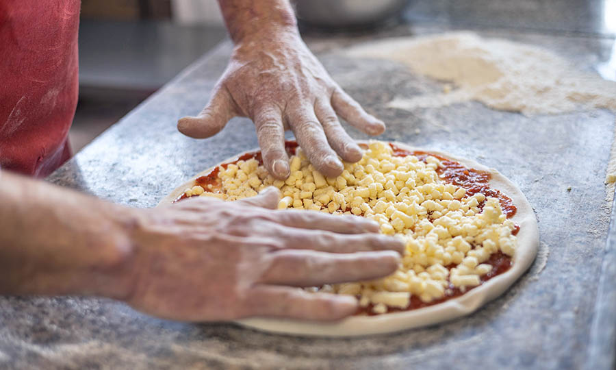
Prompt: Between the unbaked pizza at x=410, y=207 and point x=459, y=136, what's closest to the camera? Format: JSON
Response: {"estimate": "unbaked pizza at x=410, y=207"}

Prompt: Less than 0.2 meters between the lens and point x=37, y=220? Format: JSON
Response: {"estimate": false}

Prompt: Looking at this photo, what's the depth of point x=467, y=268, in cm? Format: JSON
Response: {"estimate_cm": 60.3}

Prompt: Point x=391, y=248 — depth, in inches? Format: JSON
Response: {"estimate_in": 23.0}

